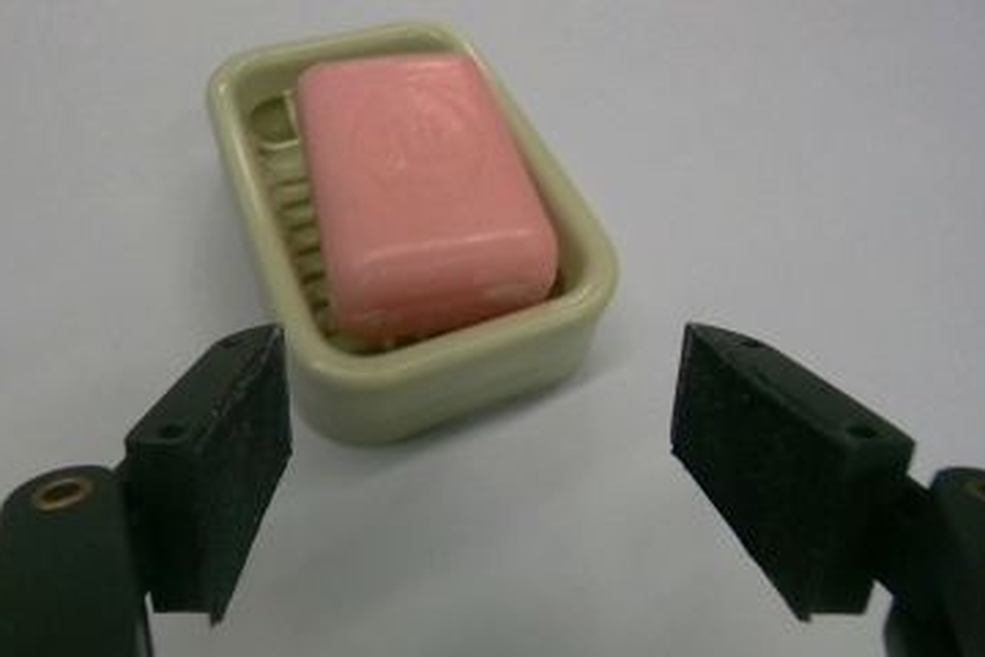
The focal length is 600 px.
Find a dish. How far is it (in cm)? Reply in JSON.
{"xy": [441, 376], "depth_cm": 13.5}
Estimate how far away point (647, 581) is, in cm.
13.9
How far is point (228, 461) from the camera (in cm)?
7.5
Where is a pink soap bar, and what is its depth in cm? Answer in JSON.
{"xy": [428, 171], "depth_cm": 14.0}
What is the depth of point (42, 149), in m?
0.202
